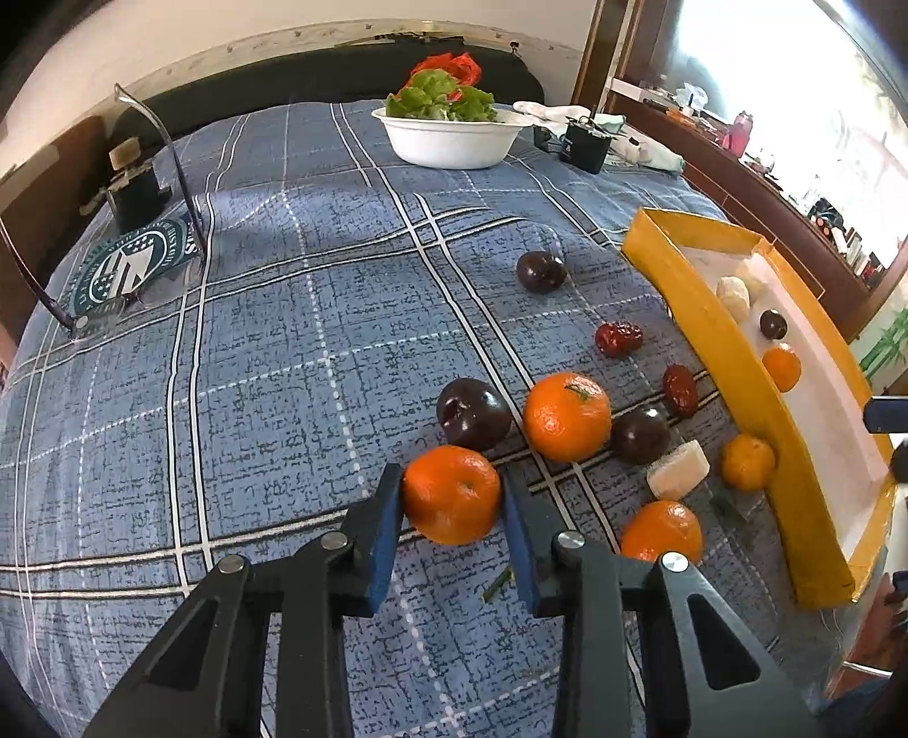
the orange at (568, 411) observed depth:
12.3 cm
width (the dark fruit at (474, 416)):
2.6 cm
the dark fruit at (474, 416) camera range:
12.7 cm
